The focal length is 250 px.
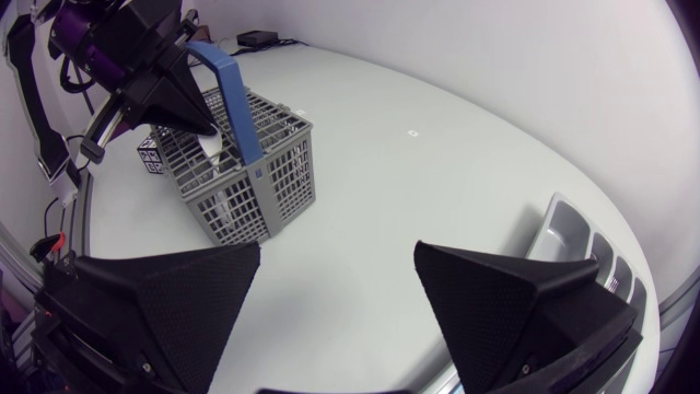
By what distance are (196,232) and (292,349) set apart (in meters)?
0.20

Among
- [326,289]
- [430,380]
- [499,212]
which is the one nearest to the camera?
[430,380]

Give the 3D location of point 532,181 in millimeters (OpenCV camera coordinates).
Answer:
(357, -6, 362)

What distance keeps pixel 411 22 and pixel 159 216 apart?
0.75 metres

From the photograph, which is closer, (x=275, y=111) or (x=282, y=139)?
(x=282, y=139)

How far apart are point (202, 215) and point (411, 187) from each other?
275 millimetres

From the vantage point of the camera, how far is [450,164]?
0.39m

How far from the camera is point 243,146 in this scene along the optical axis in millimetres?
193

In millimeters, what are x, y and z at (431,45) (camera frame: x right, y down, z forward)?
(254, -386, 580)

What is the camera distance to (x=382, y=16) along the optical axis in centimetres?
63.3

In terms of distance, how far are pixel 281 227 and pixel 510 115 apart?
0.60 metres

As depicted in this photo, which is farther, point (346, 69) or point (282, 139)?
point (346, 69)

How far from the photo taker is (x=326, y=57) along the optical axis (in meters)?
0.81

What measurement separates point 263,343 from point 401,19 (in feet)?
2.60

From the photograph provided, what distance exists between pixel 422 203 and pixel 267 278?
22.3 cm

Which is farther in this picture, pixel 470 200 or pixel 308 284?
pixel 470 200

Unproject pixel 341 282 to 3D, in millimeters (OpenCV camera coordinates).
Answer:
(2, 105, 252)

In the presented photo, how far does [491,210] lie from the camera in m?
0.32

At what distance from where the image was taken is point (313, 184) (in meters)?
0.31

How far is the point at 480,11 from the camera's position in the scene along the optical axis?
16.46 inches

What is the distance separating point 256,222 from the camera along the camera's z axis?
0.841 ft

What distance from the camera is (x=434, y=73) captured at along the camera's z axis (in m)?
0.63

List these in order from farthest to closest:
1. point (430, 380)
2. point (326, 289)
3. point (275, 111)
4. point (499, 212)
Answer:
1. point (499, 212)
2. point (275, 111)
3. point (326, 289)
4. point (430, 380)
